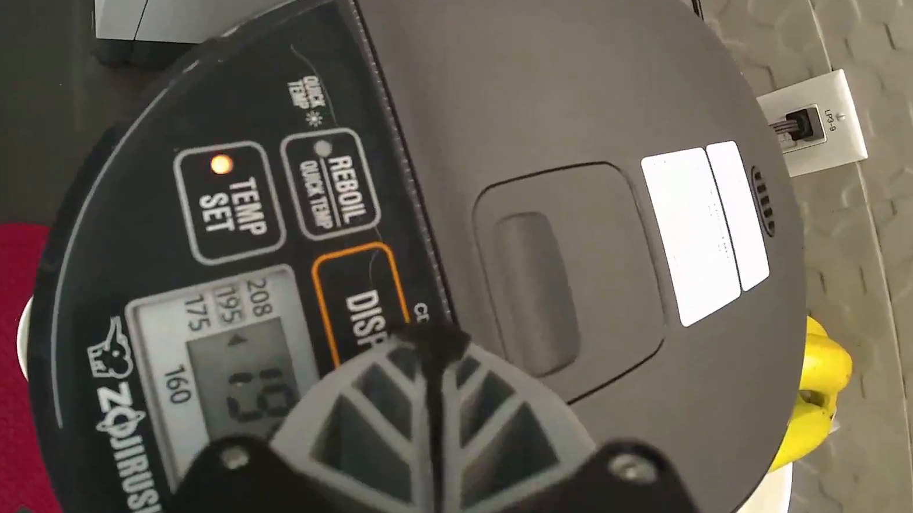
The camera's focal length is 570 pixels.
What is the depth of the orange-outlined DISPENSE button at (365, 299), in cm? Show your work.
Actual size: about 1.8 cm
Edge pixels: (320, 312), (402, 290)
Size in pixels = sqrt((402 - 320)^2 + (312 - 290)^2) = 85 px
Distance from the camera = focal length * actual size / size in pixels = 570 * 1.8 / 85 = 12.1 cm
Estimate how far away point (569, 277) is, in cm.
14.5
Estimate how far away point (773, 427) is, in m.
0.198
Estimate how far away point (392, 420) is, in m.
0.082
